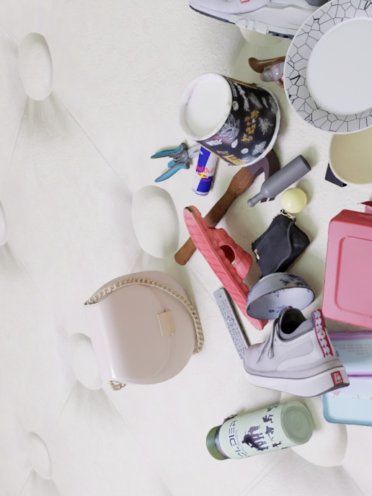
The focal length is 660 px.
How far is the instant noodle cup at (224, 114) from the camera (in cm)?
102.3
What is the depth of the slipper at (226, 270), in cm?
112.9
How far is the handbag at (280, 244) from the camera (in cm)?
107.3
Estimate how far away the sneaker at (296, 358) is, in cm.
105.1
